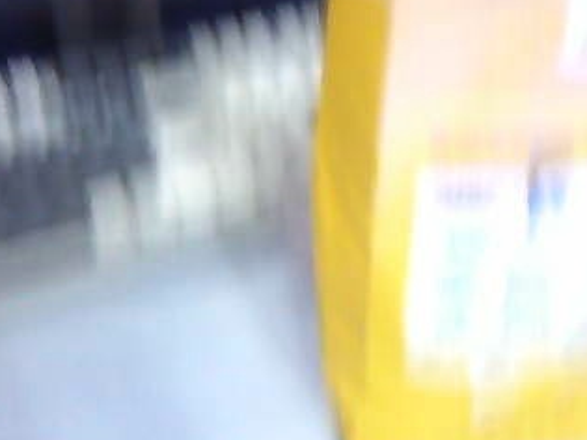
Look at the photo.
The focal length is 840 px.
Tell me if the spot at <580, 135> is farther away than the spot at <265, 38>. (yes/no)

No

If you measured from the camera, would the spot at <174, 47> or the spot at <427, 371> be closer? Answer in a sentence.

For the spot at <174, 47> versus the spot at <427, 371>, closer to the camera is the spot at <427, 371>.

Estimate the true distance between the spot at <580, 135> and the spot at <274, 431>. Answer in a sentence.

A string stretched from the spot at <580, 135> to the spot at <274, 431> would measure 23.0 cm.

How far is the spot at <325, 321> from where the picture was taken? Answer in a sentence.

In camera coordinates, the spot at <325, 321> has a depth of 36.1 cm.

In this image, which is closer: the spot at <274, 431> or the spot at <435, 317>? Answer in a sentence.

Measured from the camera, the closer of the spot at <274, 431> and the spot at <435, 317> is the spot at <435, 317>.

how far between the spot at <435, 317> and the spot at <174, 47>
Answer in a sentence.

The distance from the spot at <435, 317> to the spot at <174, 47> is 31.8 cm.

